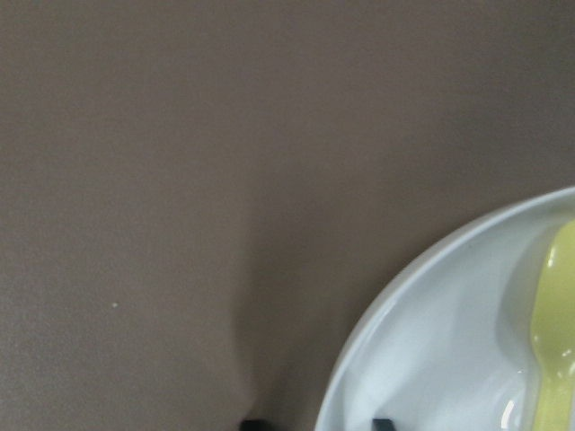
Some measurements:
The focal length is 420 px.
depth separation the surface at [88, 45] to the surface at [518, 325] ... 1.3 inches
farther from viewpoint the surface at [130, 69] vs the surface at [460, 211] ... the surface at [460, 211]
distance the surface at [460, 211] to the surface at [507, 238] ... 0.8 inches
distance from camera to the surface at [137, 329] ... 5.6 inches
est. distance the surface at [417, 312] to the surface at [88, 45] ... 5.3 inches
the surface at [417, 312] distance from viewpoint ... 5.8 inches
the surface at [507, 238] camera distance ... 5.8 inches
